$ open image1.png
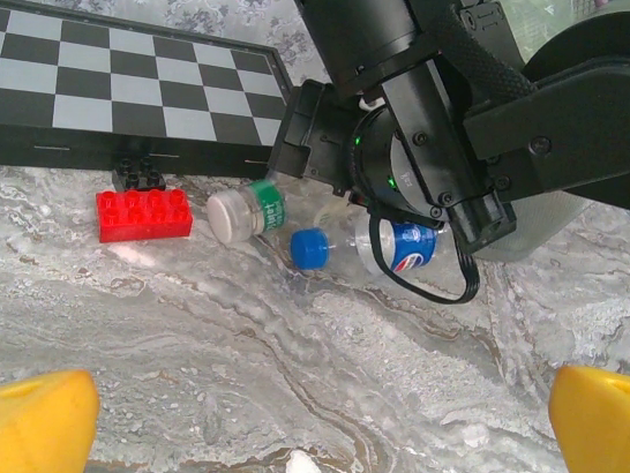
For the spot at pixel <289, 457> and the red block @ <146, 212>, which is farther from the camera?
red block @ <146, 212>
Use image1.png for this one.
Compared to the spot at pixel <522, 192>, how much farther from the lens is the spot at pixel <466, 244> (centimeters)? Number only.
3.5
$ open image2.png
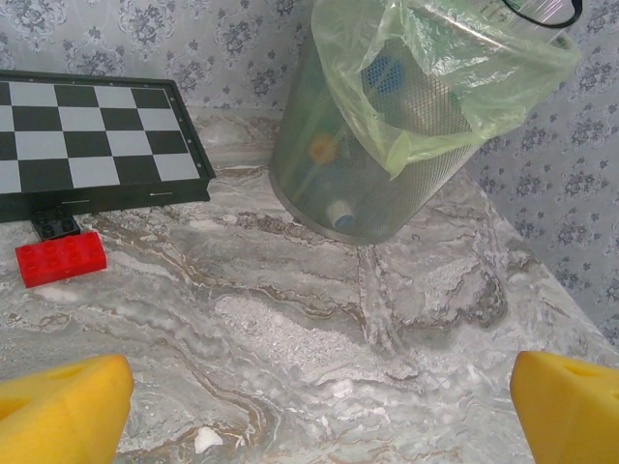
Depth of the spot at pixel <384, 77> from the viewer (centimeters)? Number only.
30.0
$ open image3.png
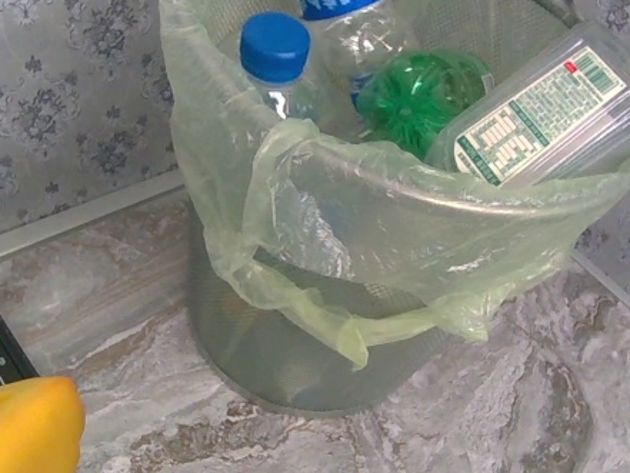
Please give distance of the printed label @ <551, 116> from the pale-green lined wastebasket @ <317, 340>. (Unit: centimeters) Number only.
16.9
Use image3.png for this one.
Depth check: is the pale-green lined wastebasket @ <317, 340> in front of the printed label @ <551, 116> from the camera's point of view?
no
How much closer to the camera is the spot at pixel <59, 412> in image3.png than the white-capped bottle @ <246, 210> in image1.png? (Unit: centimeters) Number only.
24.2
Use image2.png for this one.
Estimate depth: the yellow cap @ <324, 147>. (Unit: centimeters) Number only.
40.0
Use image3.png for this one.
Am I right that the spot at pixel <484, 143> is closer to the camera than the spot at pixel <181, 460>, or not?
yes
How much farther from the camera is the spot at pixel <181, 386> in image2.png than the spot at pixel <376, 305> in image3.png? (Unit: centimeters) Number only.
4.2
